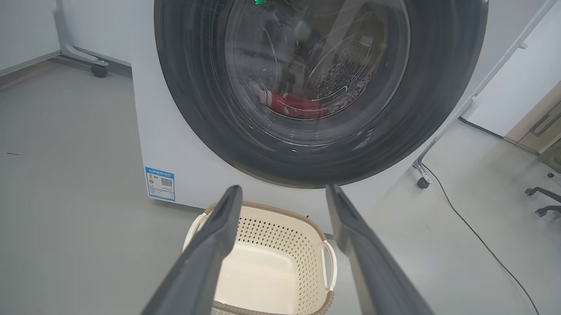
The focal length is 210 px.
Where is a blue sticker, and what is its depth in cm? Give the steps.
Pixel: (160, 180)
Edges: (147, 184), (174, 183)
Span in the image = √((174 - 147)² + (184 - 183)²) = 27 px
Real span ≈ 6.5 cm
Distance from the camera = focal length × real span / span in the image = 210 × 6.5 / 27 = 50.6 cm
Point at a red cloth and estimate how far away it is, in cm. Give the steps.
Pixel: (300, 108)
Edges: (272, 100), (326, 114)
Span in the image = √((326 - 272)² + (114 - 100)²) = 56 px
Real span ≈ 12.1 cm
Distance from the camera = focal length × real span / span in the image = 210 × 12.1 / 56 = 45.4 cm
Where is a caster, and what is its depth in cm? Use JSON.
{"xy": [98, 69], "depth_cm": 88.6}
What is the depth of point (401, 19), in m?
0.300
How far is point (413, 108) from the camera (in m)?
0.342
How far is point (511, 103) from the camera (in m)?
2.387
